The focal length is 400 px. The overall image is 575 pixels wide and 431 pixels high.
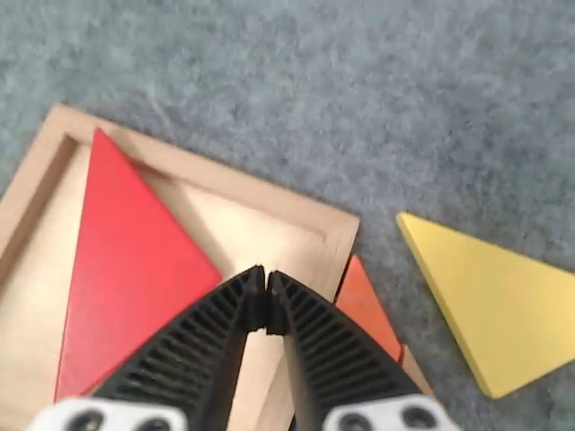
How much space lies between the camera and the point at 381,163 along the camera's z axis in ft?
0.521

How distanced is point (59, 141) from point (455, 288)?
6.14 inches

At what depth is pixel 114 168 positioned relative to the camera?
5.71 inches

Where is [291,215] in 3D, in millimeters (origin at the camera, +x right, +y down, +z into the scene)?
(-2, 0, 151)

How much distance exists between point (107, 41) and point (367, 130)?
11.4cm

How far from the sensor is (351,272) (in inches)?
5.62

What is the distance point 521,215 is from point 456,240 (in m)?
0.029

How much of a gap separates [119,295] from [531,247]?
0.489 ft

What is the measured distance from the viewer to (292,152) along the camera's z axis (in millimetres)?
160

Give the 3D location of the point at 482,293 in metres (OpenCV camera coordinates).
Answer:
(0.066, 0.027, 0.144)

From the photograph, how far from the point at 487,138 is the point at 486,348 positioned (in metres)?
0.080

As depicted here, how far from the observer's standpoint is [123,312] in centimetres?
13.6

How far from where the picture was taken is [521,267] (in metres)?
0.146

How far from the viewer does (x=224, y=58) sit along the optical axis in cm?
16.8

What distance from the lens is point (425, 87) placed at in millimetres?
165

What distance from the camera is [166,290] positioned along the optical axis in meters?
0.138

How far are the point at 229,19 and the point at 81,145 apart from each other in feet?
0.260

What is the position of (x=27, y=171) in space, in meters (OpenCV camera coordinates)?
(-0.100, -0.017, 0.150)
